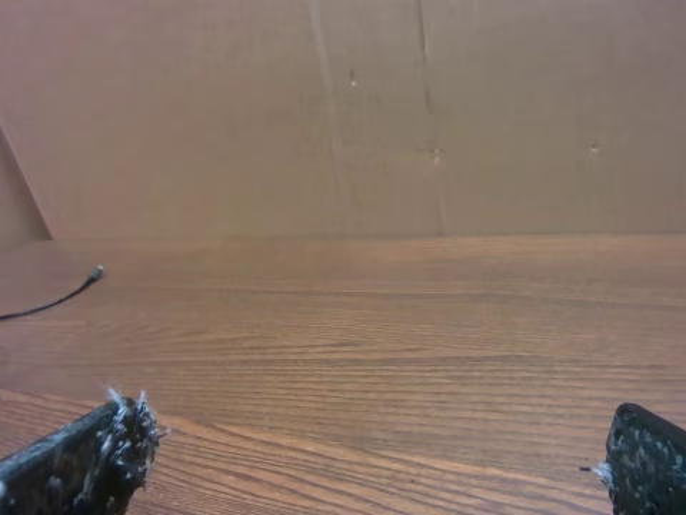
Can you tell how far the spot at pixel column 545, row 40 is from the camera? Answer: 0.495 meters
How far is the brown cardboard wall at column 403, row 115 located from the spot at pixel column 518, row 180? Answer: 0.170 meters
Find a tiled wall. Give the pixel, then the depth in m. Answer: The camera can't see the tiled wall from here.
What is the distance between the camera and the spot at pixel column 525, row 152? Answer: 0.555 meters
